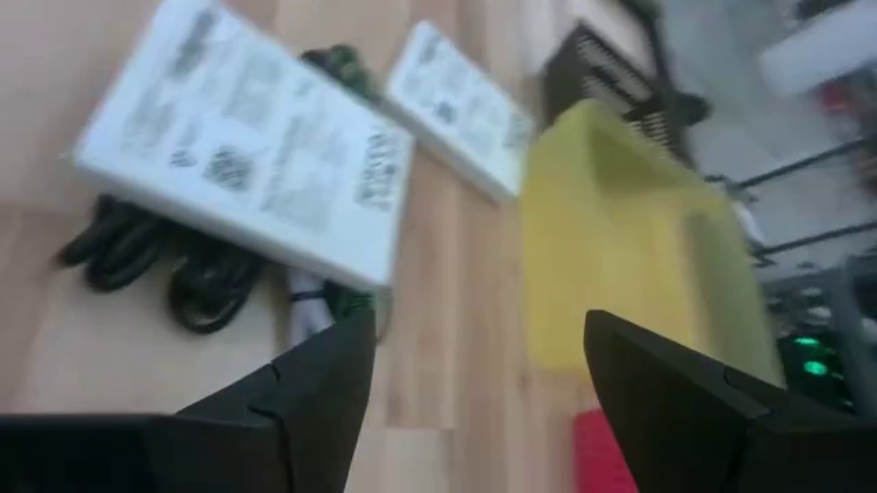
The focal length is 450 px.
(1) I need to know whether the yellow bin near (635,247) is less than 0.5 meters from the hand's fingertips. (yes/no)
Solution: Yes.
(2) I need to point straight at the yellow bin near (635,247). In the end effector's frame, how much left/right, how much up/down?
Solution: Right 0.177 meters, down 0.094 meters.
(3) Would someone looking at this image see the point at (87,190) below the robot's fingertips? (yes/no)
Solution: No.
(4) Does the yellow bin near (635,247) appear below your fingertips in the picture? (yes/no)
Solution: No.
